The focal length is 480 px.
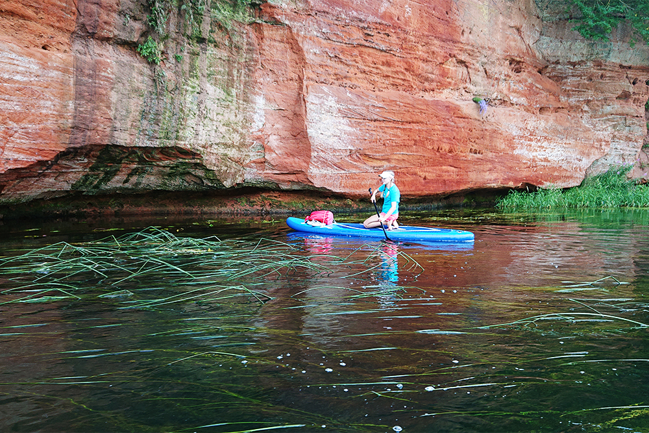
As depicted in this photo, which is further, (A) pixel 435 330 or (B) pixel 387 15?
(B) pixel 387 15

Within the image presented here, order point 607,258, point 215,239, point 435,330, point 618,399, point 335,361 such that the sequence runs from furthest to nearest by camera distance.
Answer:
point 215,239 → point 607,258 → point 435,330 → point 335,361 → point 618,399

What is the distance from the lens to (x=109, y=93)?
940cm

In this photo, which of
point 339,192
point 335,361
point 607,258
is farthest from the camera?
point 339,192

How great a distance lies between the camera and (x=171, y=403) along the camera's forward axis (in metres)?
2.27

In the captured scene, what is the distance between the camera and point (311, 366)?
2.68 metres

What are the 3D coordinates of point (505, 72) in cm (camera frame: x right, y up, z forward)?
(632, 502, 1667)

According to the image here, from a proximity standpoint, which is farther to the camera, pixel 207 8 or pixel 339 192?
pixel 339 192

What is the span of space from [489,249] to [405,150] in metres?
7.80

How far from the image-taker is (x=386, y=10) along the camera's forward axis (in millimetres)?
13898

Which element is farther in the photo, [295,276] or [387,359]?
[295,276]

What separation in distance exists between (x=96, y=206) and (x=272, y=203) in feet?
15.3

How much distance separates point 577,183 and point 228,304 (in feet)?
59.6

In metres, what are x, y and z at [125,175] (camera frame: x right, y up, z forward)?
(-4.53, 0.93, 10.88)

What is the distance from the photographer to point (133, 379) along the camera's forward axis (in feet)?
8.27

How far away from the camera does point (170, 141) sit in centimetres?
1055

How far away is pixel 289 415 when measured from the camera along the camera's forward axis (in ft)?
7.04

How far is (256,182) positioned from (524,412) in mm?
11121

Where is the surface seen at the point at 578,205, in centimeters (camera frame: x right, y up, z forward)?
(911, 40, 1716)

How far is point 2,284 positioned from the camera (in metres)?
4.71

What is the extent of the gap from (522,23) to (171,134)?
43.5ft

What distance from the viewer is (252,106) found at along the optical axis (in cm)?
1220

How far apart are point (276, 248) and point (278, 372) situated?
4.33m
